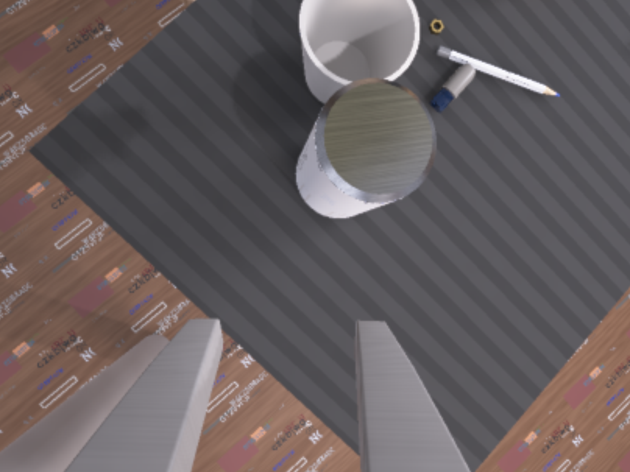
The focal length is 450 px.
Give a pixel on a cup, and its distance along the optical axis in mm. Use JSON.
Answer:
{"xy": [356, 28], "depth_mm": 337}

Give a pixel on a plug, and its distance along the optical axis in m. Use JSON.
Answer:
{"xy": [453, 88], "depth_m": 0.355}

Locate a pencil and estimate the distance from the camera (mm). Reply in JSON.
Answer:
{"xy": [493, 70], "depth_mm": 367}

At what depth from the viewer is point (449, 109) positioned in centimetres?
36.9

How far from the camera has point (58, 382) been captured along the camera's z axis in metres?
1.19

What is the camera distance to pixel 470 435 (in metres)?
0.36

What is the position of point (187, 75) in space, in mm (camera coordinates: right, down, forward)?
(-94, -120, 343)

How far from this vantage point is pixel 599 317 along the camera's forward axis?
381 mm

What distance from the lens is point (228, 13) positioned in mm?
348

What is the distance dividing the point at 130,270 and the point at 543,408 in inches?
50.44

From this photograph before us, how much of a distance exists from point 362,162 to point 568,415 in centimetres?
149.2

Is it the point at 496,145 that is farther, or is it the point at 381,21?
the point at 496,145

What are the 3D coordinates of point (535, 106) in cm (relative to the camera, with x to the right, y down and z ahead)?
(18.7, -10.9, 37.9)

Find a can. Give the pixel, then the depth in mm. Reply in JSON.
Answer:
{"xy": [367, 148], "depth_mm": 233}

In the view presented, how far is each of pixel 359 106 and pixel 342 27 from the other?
137 mm

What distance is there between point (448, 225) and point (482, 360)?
4.54 inches

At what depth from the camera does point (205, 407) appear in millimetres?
98

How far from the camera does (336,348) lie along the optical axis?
35.1 cm

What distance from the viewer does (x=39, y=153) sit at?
1.077 feet
